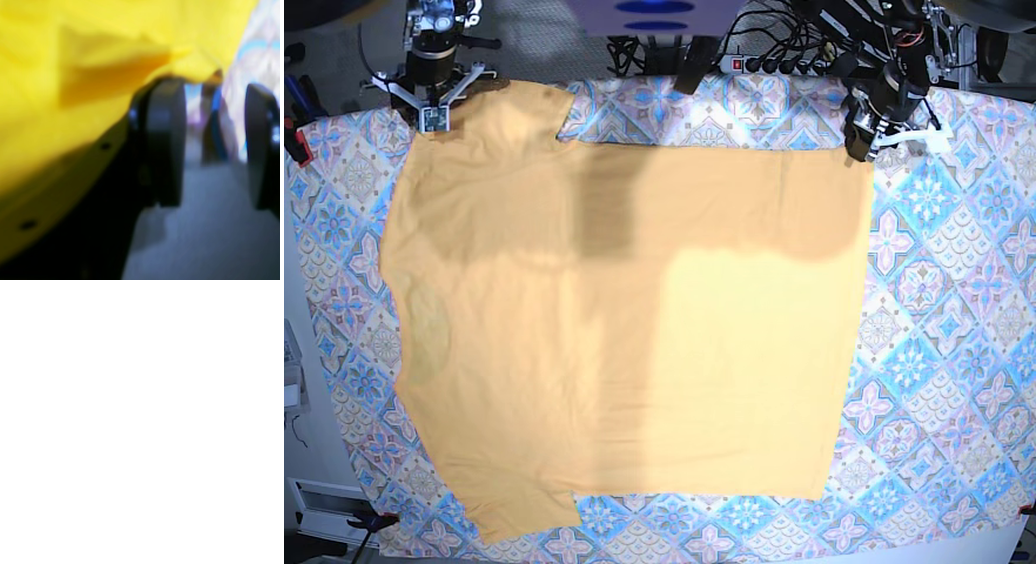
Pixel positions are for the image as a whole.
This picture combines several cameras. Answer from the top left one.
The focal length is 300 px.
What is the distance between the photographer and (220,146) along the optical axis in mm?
160

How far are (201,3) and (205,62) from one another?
0.102ft

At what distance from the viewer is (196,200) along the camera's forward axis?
0.16m

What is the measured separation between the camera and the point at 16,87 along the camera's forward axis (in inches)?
5.17

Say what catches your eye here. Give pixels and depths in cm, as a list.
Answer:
- shirt (0, 60): 12.7 cm

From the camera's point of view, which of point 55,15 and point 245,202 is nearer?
point 55,15

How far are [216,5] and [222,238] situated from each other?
5.14 inches

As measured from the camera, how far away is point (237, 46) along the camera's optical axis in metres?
0.16

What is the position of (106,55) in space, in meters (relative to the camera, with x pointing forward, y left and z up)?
(0.137, 0.014, 0.038)

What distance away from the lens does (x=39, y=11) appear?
0.421 ft

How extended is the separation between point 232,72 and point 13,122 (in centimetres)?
10.8

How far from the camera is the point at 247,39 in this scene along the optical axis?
159 mm

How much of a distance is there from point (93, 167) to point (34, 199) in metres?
0.01

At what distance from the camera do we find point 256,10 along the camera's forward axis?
159 millimetres

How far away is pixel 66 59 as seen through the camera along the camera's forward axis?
132 mm

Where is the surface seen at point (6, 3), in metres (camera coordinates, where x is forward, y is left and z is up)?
(0.123, 0.049, 0.052)

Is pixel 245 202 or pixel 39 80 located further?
pixel 245 202

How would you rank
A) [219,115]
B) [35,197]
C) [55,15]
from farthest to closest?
1. [219,115]
2. [55,15]
3. [35,197]
